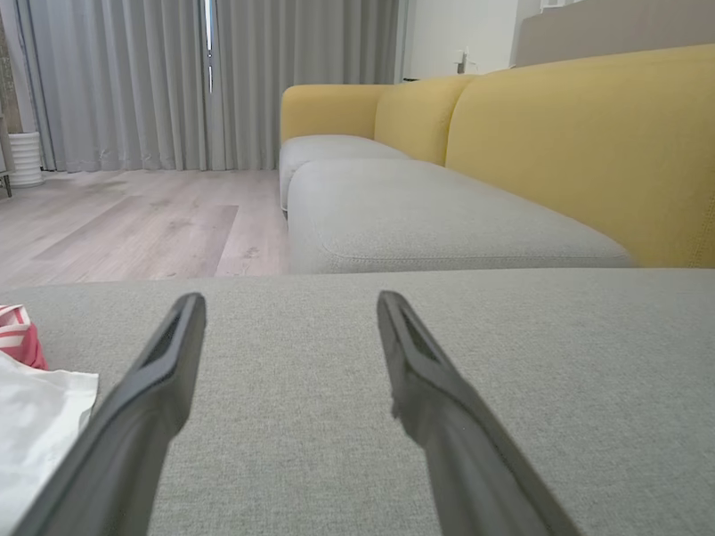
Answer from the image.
When you look at this photo, can you tell me which of the two, the point at 592,522 or the point at 348,401, is positioned farther away from the camera that took it? Answer: The point at 348,401
Taking depth into account, what's the distance between the point at 44,435 and the point at 348,401? Don't use digits. Answer: Nineteen centimetres
Straight-line distance, the point at 349,163 to the point at 571,398? Don't use digits. Answer: One hundred thirty centimetres
Distance between the point at 592,522 and the point at 529,272 please
Don't use digits. Answer: Thirty-six centimetres
What distance is the point at 349,163 from the camera at? Don't use digits. Answer: One hundred fifty-two centimetres
